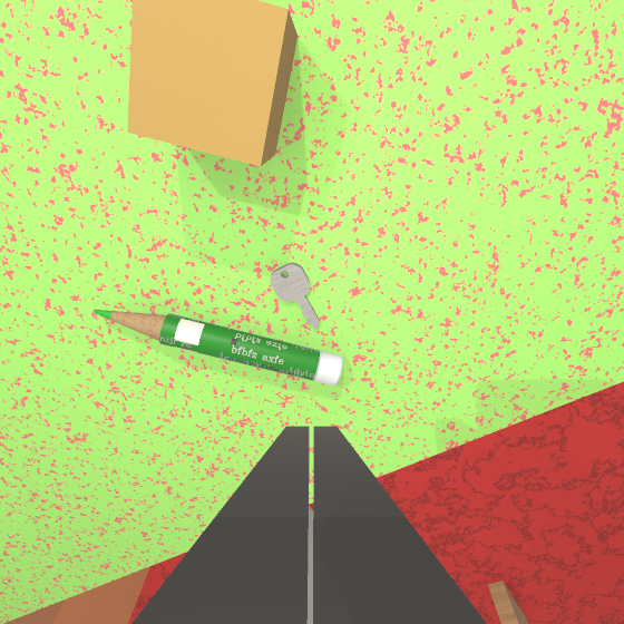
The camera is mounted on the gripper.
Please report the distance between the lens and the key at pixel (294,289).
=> approximately 21 cm
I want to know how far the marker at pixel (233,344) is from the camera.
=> approximately 21 cm
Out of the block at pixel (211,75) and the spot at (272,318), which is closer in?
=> the block at pixel (211,75)
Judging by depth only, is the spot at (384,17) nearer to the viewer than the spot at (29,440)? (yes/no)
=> yes
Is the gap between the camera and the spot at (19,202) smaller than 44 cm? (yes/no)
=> yes
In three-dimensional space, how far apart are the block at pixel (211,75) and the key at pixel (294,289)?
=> approximately 10 cm
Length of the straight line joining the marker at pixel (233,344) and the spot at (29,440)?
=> approximately 17 cm
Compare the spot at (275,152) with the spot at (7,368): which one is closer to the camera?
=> the spot at (275,152)
